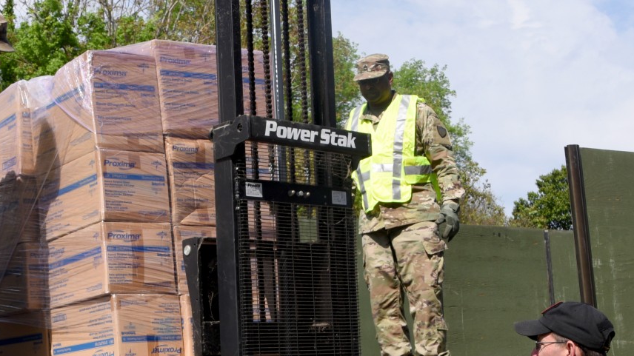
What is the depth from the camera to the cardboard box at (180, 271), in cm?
436.7
